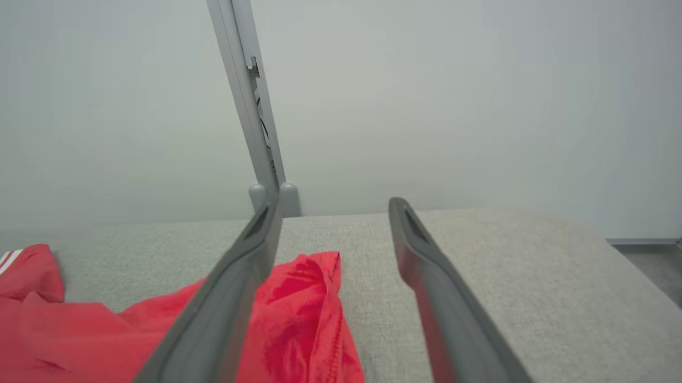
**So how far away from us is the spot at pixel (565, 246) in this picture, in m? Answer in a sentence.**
Looking through the camera, the spot at pixel (565, 246) is about 0.264 m away.

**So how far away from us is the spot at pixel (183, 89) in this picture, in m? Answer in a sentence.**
Looking through the camera, the spot at pixel (183, 89) is about 0.465 m away.

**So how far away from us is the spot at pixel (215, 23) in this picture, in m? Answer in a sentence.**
Looking through the camera, the spot at pixel (215, 23) is about 0.409 m away.

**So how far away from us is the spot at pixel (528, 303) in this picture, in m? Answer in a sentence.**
Looking through the camera, the spot at pixel (528, 303) is about 0.214 m away.

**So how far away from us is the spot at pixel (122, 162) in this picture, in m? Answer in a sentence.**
Looking through the camera, the spot at pixel (122, 162) is about 0.549 m away.

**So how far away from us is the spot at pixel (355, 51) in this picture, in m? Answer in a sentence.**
Looking through the camera, the spot at pixel (355, 51) is about 0.432 m away.

